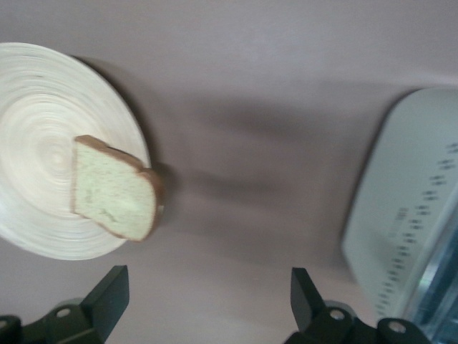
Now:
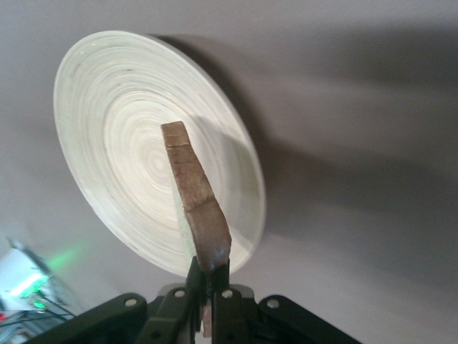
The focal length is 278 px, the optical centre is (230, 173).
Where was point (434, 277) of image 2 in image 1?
[258, 228]
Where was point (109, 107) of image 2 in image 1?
[9, 106]
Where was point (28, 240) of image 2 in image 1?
out of view
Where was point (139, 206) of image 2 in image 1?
[30, 200]
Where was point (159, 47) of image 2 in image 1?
[73, 63]
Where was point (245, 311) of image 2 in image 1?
on the gripper
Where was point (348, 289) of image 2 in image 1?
[210, 249]
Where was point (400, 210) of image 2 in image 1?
[236, 184]
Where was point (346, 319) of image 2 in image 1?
[210, 274]
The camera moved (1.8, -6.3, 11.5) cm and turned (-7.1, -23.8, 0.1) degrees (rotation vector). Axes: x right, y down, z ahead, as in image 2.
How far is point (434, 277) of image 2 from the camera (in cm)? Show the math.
Same point in image 1: (258, 228)
Lens distortion: small
Without the rotation = (258, 228) rotated by (7.1, 23.8, -0.1) degrees = (386, 197)
Parallax in y = 197 − 277 = -80 px
Pixels from centre = 197 − 173 = 24 px
Depth = (focal length × move down − pixels from centre × move ahead) / parallax = (278 × (-6.3) − 24 × 11.5) / (-80) = (-1751.4 − 276) / (-80) = -2027.4 / (-80) = 25.3 cm
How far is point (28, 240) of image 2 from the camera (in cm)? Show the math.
Same point in image 1: out of view, so can't triangulate
Depth by eye ≈ 76.2 cm
